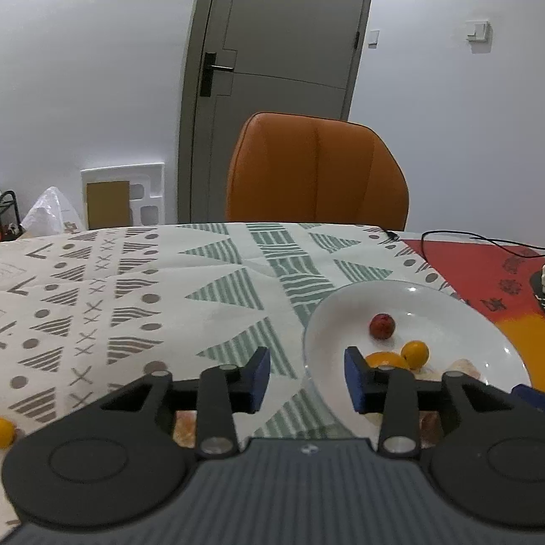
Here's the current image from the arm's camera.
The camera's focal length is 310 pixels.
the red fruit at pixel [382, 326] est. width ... 0.9 in.
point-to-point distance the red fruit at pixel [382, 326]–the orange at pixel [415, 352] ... 1.7 in.
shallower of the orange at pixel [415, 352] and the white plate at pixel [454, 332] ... The orange.
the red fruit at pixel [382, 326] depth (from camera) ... 11.0 in.
